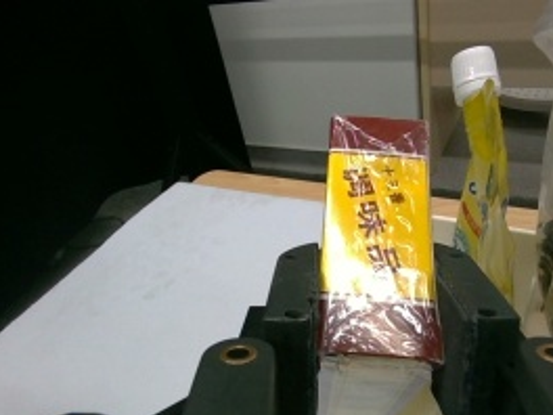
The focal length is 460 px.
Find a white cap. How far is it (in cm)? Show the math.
Location: (474, 63)
Opposite edges: (452, 79), (497, 69)
Span in pixels = √((497 - 452)² + (79 - 69)²) = 46 px
Actual span ≈ 1.9 cm
Depth = focal length · actual span / span in pixels = 460 · 1.9 / 46 = 19.0 cm
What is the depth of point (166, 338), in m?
0.398
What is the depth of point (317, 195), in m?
0.548
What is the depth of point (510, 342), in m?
0.075
